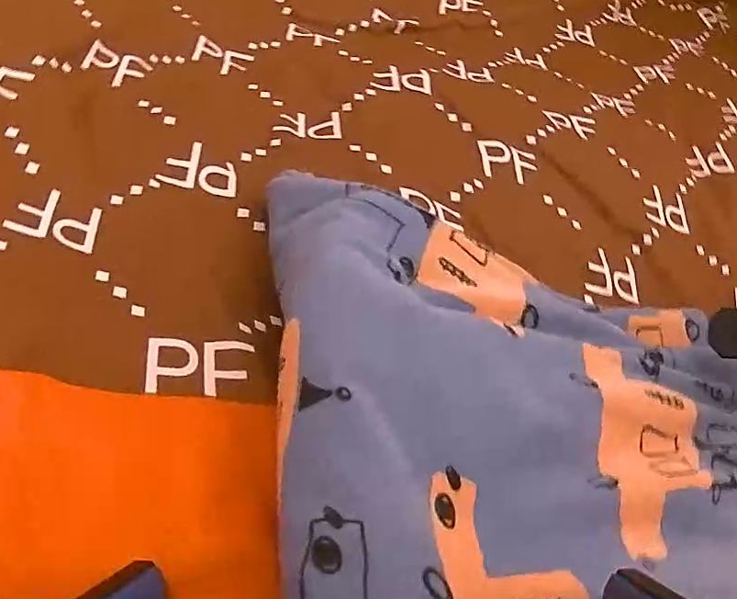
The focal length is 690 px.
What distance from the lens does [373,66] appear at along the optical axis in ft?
1.204

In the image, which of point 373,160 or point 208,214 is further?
point 373,160

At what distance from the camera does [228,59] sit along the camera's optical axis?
34.2 cm

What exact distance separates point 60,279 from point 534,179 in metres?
0.232

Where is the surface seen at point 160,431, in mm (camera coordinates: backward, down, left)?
(-173, 34, 56)

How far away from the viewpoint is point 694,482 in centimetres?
19.0

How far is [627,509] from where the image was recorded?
177 mm

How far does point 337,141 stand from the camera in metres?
0.311

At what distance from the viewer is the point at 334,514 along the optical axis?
0.469 feet

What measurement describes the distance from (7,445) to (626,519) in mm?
169

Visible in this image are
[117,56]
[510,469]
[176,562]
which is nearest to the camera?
[176,562]

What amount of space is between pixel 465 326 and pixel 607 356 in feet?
0.204

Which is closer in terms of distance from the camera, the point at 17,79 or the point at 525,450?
the point at 525,450

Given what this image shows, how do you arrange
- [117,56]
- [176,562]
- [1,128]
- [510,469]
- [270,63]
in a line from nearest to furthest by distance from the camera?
[176,562], [510,469], [1,128], [117,56], [270,63]

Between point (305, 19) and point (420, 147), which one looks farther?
point (305, 19)

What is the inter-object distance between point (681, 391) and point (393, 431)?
0.126 metres

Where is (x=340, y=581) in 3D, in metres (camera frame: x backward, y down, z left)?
(-0.133, 0.058, 0.006)

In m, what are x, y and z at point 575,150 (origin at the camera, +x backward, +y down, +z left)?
(-0.357, -0.085, -0.113)

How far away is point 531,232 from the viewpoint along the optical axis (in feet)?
1.033

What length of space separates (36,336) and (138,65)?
0.166 metres

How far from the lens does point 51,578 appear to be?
5.10 inches

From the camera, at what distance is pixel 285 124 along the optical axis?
12.41 inches

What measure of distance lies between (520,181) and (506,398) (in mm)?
174
